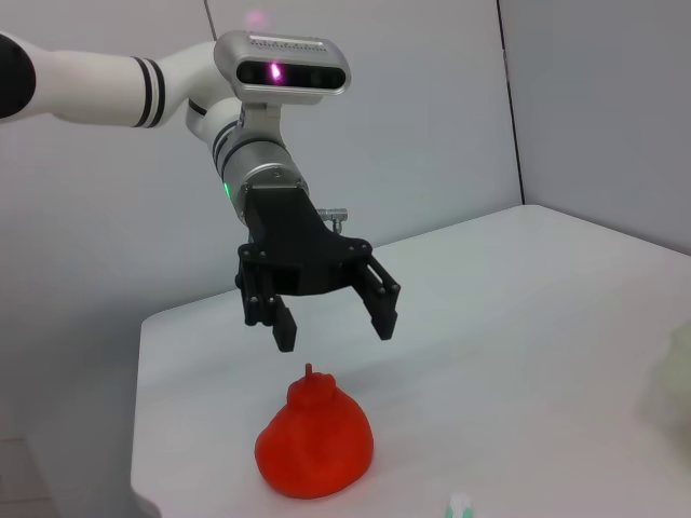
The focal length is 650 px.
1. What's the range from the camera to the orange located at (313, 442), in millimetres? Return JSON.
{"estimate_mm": 445}
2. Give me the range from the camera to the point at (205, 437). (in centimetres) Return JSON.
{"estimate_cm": 56.4}
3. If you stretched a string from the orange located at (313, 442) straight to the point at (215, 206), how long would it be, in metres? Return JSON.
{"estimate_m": 0.491}
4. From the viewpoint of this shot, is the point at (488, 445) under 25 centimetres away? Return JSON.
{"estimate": false}
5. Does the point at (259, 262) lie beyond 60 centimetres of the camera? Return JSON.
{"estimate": false}
